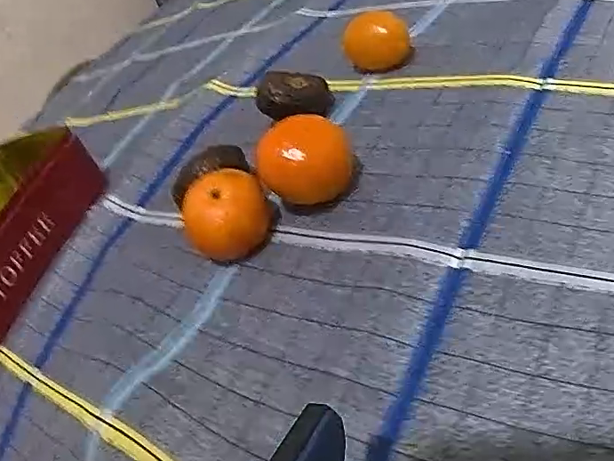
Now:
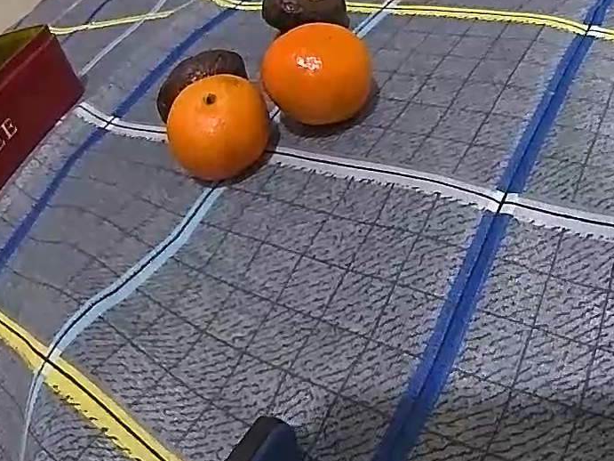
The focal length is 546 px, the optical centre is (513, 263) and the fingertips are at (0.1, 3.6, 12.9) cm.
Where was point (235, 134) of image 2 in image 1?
[240, 221]
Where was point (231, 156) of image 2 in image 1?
[239, 240]
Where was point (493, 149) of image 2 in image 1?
[455, 210]
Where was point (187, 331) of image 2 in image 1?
[213, 389]
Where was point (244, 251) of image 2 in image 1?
[254, 319]
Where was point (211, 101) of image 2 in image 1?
[216, 195]
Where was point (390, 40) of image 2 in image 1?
[371, 116]
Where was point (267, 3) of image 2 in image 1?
[259, 93]
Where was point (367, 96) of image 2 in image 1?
[349, 174]
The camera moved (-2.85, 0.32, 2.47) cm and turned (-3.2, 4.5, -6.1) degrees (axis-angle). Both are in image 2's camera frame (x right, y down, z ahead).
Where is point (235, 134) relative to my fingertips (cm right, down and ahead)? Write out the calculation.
Match in image 1: (240, 221)
Lens distortion: significant, but it mostly cancels in the depth
Corrected for the turn = (240, 221) rotated by (3.2, -4.5, 6.1) degrees = (190, 155)
Disparity in x = 190 - 235 = -45 px
Pixels from centre = 190 - 513 = -323 px
Depth = (focal length · move right - pixels from centre · move ahead) / disparity = (546 · (-2.85) - (-323) · 2.47) / (-45) = (-1556.1 - (-797.81)) / (-45) = -758.29 / (-45) = 16.9 cm
Right of the camera ≈ -9.7 cm
Down from the camera ≈ -4.5 cm
Offset = (right, down, depth) - fingertips = (-9.7, -4.5, 16.9) - (0.1, 3.6, 12.9) = (-9.8, -8.1, 4.0) cm
Between the fingers? no
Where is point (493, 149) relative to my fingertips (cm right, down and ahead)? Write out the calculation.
Match in image 1: (455, 210)
Lens distortion: small
Corrected for the turn = (455, 210) rotated by (3.2, -4.5, 6.1) degrees = (418, 170)
Disparity in x = 418 - 493 = -75 px
Pixels from centre = 418 - 513 = -95 px
Depth = (focal length · move right - pixels from centre · move ahead) / disparity = (546 · (-2.85) - (-95) · 2.47) / (-75) = (-1556.1 - (-234.65)) / (-75) = -1321.45 / (-75) = 17.6 cm
Right of the camera = (x - centre x) · depth / focal length = (493 - 513) · 17.6 / 546 = -0.6 cm
Down from the camera = (y - centre y) · depth / focal length = (149 - 263) · 17.6 / 546 = -3.7 cm
Offset = (right, down, depth) - fingertips = (-0.6, -3.7, 17.6) - (0.1, 3.6, 12.9) = (-0.7, -7.3, 4.7) cm
Between the fingers? no
